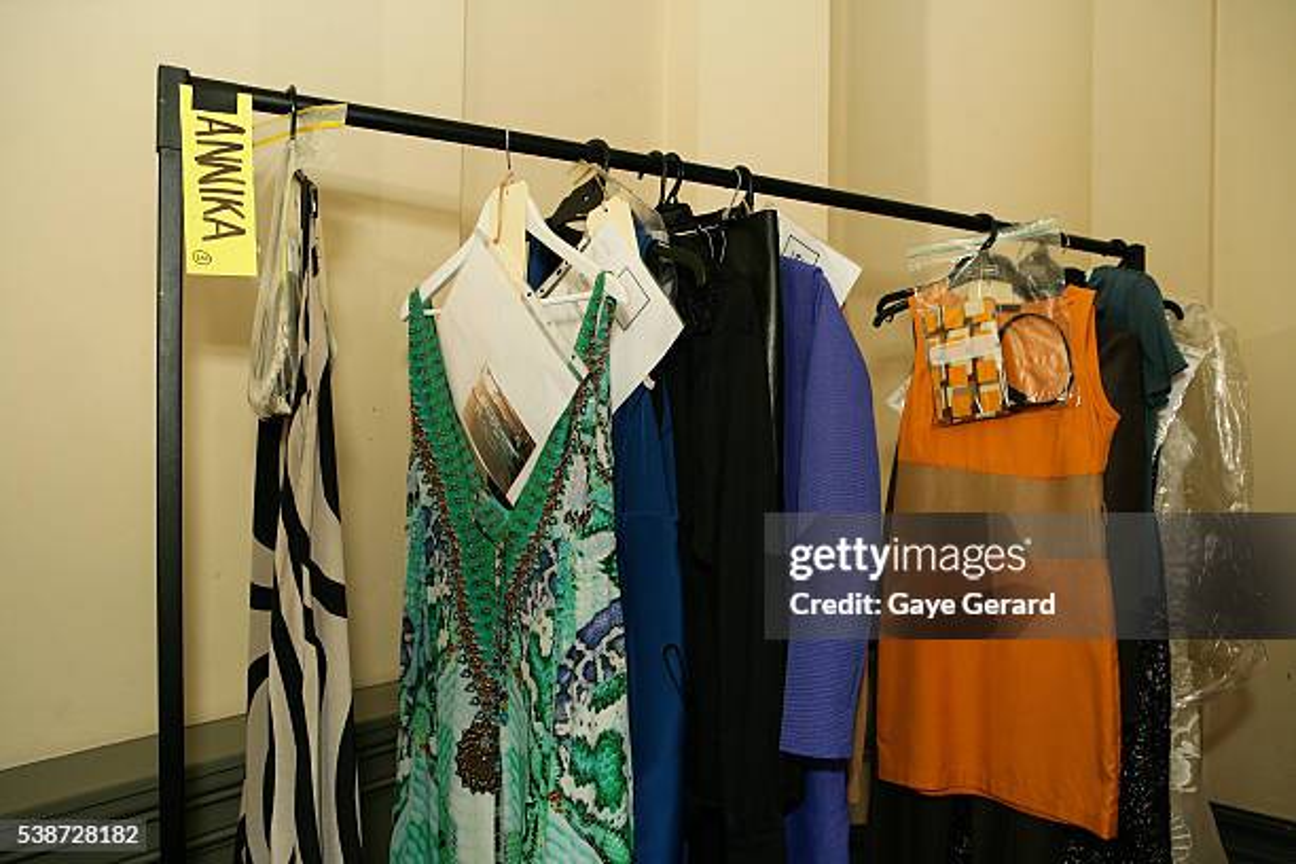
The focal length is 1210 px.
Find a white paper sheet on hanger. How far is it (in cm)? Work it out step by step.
Pixel: (502, 369)
Endpoints: (475, 231), (515, 502)
Span in pixels = sqrt((515 - 475)^2 + (502 - 231)^2) = 274 px
True span ≈ 35.4 cm
Depth = focal length * true span / span in pixels = 1210 * 35.4 / 274 = 156.3 cm
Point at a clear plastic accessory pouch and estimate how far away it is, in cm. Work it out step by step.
Pixel: (282, 253)
Endpoints: (265, 416), (301, 111)
Span in pixels = sqrt((301 - 265)^2 + (416 - 111)^2) = 307 px
True span ≈ 38.1 cm
Depth = focal length * true span / span in pixels = 1210 * 38.1 / 307 = 150.2 cm
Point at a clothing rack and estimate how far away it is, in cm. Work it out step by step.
Pixel: (174, 337)
Endpoints: (157, 464), (1131, 244)
Span in pixels = sqrt((1131 - 157)^2 + (464 - 244)^2) = 999 px
True span ≈ 120.6 cm
Depth = focal length * true span / span in pixels = 1210 * 120.6 / 999 = 146.1 cm
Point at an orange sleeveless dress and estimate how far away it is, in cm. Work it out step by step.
Pixel: (1009, 682)
Endpoints: (1004, 801), (1068, 289)
Span in pixels = sqrt((1068 - 1004)^2 + (801 - 289)^2) = 516 px
True span ≈ 83.7 cm
Depth = focal length * true span / span in pixels = 1210 * 83.7 / 516 = 196.3 cm
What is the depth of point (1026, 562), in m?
1.96
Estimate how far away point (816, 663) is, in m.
1.54
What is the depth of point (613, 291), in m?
1.50
